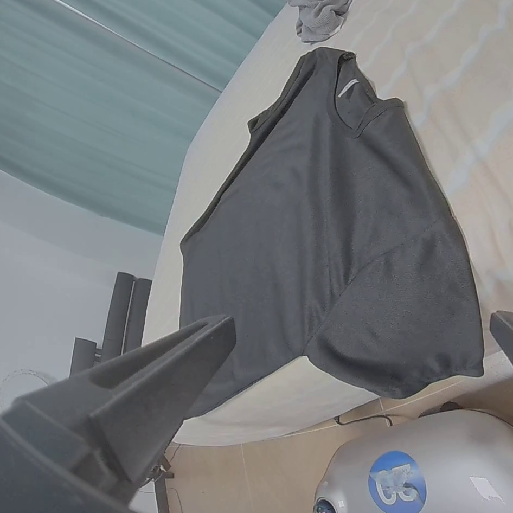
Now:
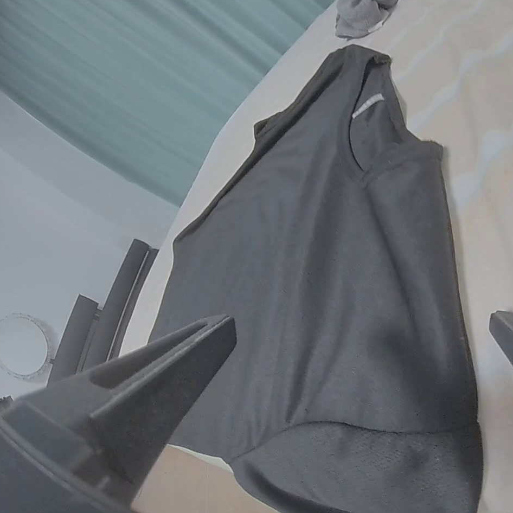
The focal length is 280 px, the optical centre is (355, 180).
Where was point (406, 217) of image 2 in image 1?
[390, 139]
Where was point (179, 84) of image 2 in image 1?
[140, 110]
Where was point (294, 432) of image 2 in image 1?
[352, 284]
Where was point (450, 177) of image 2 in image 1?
[410, 115]
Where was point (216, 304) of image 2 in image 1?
[253, 261]
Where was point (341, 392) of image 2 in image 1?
[377, 241]
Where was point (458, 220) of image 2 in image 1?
[418, 134]
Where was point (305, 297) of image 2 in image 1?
[336, 208]
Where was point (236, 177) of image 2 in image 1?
[236, 171]
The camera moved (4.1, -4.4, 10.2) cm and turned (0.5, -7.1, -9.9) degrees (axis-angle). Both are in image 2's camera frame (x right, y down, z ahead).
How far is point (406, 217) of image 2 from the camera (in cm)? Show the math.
In image 1: (390, 139)
Lens distortion: small
Corrected for the turn = (390, 139) rotated by (-0.5, 7.1, 9.9) degrees = (432, 150)
Parallax in y = 150 − 217 = -67 px
Pixels from centre = 150 − 180 = -30 px
Depth = (focal length × move down − pixels from centre × move ahead) / parallax = (280 × (-4.4) − (-30) × 10.2) / (-67) = (-1232 − (-306)) / (-67) = -926 / (-67) = 13.8 cm
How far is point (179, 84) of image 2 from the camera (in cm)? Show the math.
In image 1: (140, 110)
Lens distortion: too large to triangulate
Estimated depth ≈ 165.1 cm
